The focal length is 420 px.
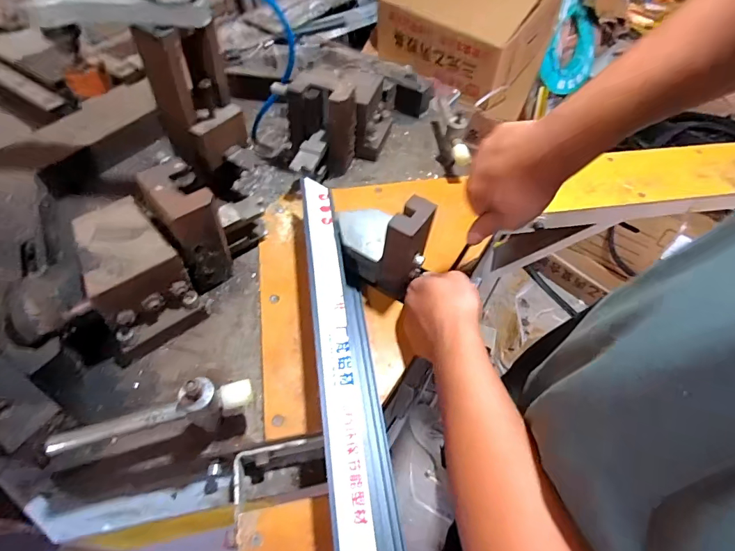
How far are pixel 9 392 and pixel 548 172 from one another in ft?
1.625

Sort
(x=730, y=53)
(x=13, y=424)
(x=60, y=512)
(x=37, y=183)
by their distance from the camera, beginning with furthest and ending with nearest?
(x=37, y=183), (x=60, y=512), (x=13, y=424), (x=730, y=53)

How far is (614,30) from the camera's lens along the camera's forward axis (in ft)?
7.145

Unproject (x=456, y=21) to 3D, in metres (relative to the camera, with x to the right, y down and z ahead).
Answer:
(0.291, -0.824, 1.360)

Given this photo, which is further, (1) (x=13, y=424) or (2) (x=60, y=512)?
(2) (x=60, y=512)

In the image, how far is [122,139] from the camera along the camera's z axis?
61.0cm

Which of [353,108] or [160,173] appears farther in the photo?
[353,108]

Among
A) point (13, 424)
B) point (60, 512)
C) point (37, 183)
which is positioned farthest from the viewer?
point (37, 183)

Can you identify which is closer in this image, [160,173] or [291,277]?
[160,173]

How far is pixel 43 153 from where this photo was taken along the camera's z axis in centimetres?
55.8

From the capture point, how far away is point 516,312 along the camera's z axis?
5.444 feet

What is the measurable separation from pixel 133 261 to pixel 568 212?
1.914ft

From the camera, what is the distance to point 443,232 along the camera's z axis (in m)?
0.561

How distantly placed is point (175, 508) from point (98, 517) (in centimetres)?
6.8

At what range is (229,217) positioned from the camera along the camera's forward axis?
49.6 cm

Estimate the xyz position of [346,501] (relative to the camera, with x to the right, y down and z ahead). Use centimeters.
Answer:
(-1.6, 17.1, 31.7)

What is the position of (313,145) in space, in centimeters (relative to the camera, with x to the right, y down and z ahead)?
(-7.4, -17.9, 57.6)

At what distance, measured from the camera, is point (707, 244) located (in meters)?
0.231

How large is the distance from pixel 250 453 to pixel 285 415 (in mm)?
46

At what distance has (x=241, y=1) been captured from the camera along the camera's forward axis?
5.408 ft

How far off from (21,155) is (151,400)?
0.403 m

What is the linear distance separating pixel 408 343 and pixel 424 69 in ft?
4.440

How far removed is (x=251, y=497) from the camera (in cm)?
41.4
